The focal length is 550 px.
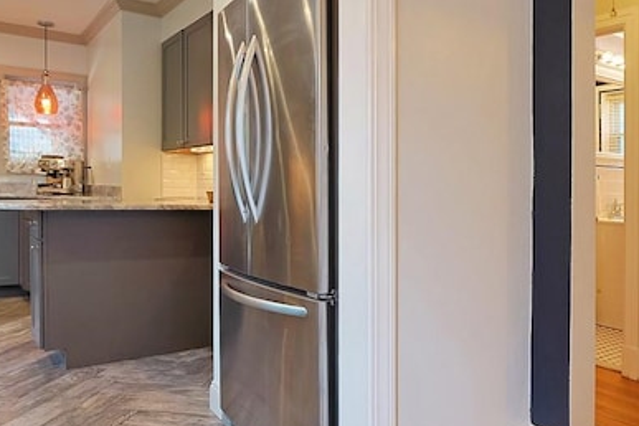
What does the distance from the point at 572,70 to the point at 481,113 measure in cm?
38

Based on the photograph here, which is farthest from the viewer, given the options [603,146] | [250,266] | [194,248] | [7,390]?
[603,146]

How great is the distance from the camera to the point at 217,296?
8.58ft

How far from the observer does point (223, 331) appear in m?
2.46

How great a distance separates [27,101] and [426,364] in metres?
5.70

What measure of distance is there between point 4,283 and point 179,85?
2.70m

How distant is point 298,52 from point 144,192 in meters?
3.60

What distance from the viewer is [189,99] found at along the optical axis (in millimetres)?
4534

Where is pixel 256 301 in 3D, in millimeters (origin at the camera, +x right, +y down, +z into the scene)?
(-226, 326, 2103)

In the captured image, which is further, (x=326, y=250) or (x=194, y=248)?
(x=194, y=248)

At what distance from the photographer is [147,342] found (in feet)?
11.8

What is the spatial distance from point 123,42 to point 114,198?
4.54 ft

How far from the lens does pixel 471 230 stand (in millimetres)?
1879

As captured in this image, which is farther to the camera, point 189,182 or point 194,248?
point 189,182

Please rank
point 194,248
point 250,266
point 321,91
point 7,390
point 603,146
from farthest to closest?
1. point 603,146
2. point 194,248
3. point 7,390
4. point 250,266
5. point 321,91

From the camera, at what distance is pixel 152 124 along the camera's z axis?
5.12m

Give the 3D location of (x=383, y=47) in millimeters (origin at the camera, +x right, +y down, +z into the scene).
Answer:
(197, -502, 1640)

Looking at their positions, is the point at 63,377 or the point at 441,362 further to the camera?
the point at 63,377

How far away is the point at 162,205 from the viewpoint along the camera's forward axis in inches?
137

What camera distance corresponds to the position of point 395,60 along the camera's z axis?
1670 mm

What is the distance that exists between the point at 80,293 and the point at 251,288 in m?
1.66

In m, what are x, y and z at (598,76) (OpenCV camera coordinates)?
(2.67, -1.30, 5.01)

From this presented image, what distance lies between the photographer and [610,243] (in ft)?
13.4
